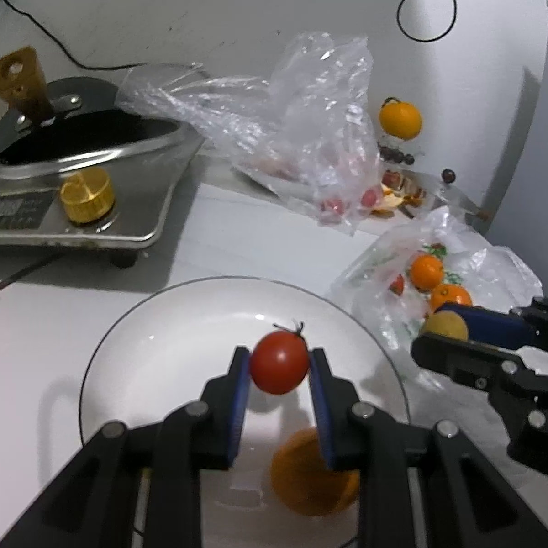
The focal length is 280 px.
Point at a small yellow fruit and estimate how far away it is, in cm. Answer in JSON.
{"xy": [399, 118], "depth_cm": 46.5}
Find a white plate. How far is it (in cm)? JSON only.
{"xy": [155, 359], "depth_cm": 15.5}
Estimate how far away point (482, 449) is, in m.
0.143
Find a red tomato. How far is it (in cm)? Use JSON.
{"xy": [280, 357], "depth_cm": 10.7}
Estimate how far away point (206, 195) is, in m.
0.364
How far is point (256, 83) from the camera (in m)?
0.362
